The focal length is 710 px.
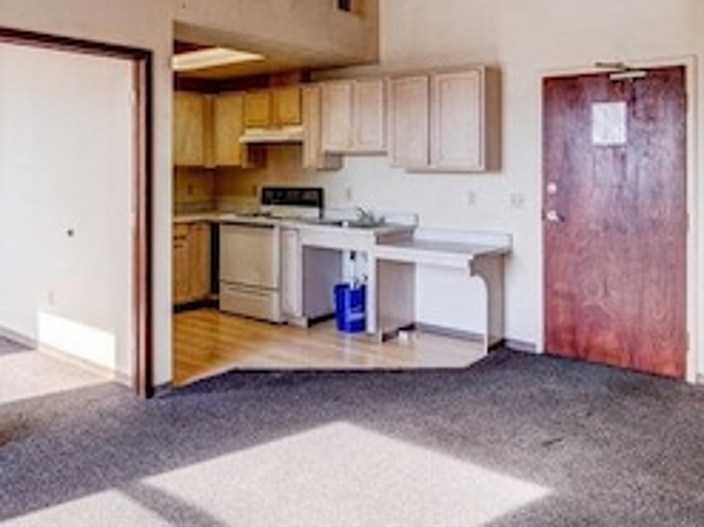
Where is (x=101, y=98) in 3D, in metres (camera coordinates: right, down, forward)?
(-1.63, -1.08, 4.35)

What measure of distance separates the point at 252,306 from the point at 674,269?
3.37 meters

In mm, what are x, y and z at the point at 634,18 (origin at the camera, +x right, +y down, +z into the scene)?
(1852, -1663, 4734)

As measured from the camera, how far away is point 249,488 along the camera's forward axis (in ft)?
10.5

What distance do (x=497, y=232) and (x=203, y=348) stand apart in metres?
2.40

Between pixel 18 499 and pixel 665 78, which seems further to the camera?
pixel 665 78

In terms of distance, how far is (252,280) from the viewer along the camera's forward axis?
636 cm

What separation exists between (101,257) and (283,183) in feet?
8.18

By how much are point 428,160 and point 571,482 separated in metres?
2.78

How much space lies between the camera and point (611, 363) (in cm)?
518

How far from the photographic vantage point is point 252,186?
23.3 feet

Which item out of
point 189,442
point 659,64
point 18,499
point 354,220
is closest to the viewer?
point 18,499

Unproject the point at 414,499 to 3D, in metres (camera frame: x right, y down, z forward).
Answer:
(0.23, 0.95, 3.17)

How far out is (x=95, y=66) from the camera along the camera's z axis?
4.35 metres

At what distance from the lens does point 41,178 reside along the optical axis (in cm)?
509

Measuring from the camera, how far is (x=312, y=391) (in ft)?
14.8

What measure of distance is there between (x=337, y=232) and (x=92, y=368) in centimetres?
207

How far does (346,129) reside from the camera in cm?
593

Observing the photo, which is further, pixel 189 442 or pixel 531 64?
pixel 531 64

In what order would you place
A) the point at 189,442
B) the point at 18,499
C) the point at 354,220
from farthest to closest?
the point at 354,220 > the point at 189,442 > the point at 18,499

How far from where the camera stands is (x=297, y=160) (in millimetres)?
6664

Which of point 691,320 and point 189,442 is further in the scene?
point 691,320

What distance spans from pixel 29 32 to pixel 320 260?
3381 millimetres
